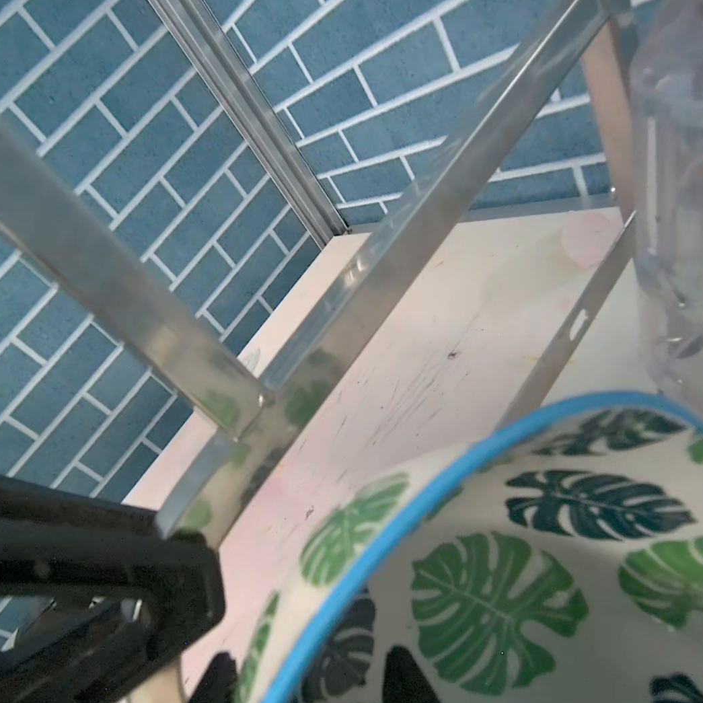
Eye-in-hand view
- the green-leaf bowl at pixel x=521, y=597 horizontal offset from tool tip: Right by 6 cm.
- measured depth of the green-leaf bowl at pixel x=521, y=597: 11 cm.
